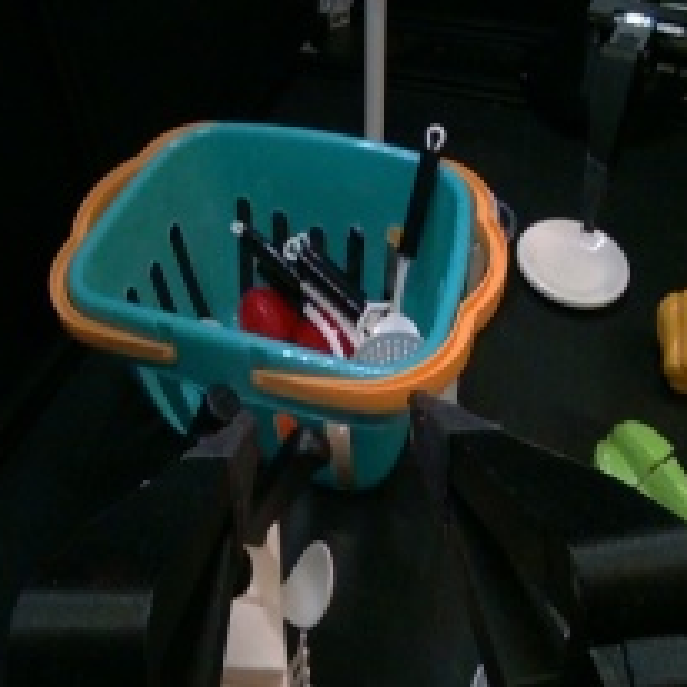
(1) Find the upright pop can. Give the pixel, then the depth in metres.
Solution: no upright pop can in this image
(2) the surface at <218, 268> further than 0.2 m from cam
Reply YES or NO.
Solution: YES
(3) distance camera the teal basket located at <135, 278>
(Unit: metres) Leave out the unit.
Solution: 0.353
